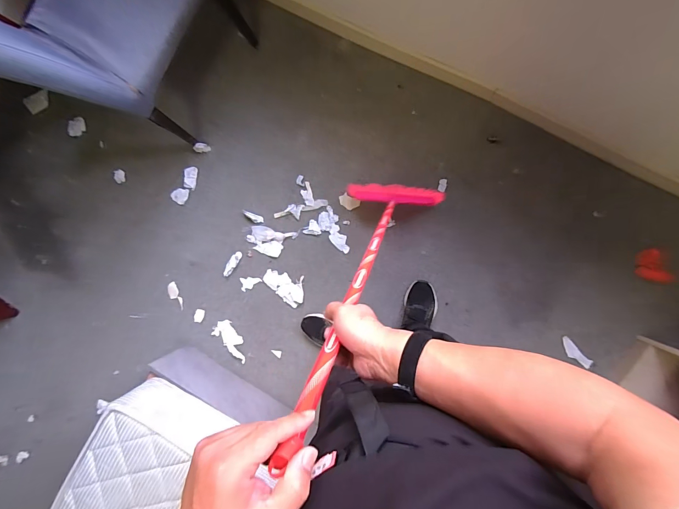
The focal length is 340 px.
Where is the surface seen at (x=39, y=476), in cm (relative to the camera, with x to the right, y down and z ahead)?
(-138.3, 102.3, 154.7)

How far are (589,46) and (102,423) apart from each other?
7.097 ft

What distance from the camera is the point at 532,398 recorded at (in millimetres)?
300

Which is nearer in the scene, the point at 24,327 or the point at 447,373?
the point at 447,373

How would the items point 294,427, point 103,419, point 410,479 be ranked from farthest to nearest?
point 103,419 → point 294,427 → point 410,479

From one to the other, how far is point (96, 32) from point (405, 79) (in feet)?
3.277

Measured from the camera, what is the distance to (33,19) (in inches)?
39.57

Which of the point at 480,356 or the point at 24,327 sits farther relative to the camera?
the point at 24,327

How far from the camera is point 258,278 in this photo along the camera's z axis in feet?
4.557

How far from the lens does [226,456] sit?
28.4 centimetres

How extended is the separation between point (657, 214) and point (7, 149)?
2.565 meters

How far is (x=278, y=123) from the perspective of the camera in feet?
4.512

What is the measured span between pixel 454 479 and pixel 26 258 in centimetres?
193.8

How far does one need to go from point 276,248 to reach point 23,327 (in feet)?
4.109

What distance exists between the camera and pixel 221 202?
1395 mm

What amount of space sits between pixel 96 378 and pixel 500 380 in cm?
175.9

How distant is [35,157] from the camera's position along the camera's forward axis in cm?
145.8

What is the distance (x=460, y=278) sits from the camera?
1303 millimetres

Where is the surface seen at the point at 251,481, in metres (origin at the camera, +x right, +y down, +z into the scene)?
(-0.074, 0.190, 0.281)

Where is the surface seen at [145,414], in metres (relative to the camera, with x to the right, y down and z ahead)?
(-0.589, 0.487, 1.022)

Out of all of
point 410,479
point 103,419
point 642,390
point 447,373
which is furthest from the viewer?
point 642,390

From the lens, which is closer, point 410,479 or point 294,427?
point 410,479

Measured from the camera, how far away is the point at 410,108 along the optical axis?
51.64 inches
